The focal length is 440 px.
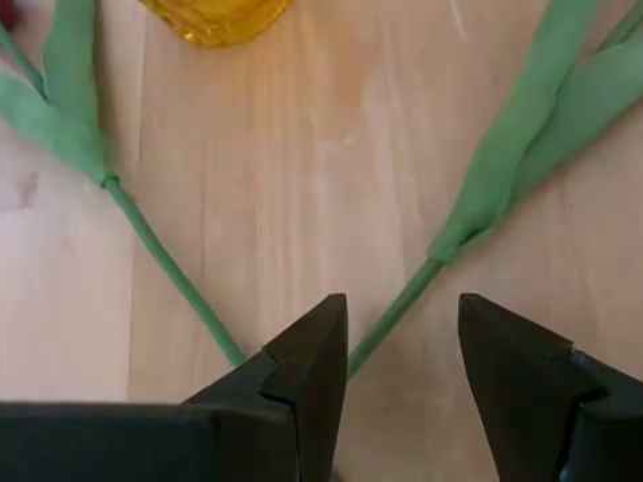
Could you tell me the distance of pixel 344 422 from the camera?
0.123m

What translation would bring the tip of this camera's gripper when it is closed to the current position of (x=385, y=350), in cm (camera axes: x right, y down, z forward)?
(-0.2, 1.1, 1.6)

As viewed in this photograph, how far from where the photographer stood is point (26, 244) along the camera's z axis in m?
0.181

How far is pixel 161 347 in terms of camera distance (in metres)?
0.149

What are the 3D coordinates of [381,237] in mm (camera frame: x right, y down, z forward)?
(19, -1, 132)

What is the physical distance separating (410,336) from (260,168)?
76 mm

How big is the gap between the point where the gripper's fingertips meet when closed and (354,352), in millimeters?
23

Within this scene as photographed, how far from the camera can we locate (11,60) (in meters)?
0.208

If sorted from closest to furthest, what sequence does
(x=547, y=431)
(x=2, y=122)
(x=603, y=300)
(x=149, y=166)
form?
(x=547, y=431), (x=603, y=300), (x=149, y=166), (x=2, y=122)

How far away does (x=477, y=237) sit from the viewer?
0.120 metres

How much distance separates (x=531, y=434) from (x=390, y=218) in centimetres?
7.7

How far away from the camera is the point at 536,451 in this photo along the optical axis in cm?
6.5

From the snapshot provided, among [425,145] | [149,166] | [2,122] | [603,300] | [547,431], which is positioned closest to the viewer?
[547,431]

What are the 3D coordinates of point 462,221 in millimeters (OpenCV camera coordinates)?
(40, -5, 119)

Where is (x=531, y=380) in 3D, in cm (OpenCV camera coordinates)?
(3.4, 2.3, 6.6)

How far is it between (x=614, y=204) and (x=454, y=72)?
0.207 ft

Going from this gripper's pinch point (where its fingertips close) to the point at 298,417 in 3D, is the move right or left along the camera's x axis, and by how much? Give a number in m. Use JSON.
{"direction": "left", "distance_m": 0.024}

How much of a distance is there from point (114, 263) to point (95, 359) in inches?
1.34

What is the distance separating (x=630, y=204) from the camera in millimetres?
110

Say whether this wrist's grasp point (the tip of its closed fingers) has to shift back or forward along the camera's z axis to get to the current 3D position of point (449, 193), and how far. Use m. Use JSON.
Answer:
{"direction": "forward", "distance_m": 0.020}

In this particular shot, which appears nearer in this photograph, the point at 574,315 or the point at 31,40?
the point at 574,315

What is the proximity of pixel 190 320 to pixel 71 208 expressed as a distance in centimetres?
7.3

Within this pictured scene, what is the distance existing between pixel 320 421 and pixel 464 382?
0.058 m

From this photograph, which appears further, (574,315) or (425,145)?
(425,145)

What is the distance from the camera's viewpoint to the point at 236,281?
0.145 m

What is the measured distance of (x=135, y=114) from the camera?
7.00 inches

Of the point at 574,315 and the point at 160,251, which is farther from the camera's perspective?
the point at 160,251
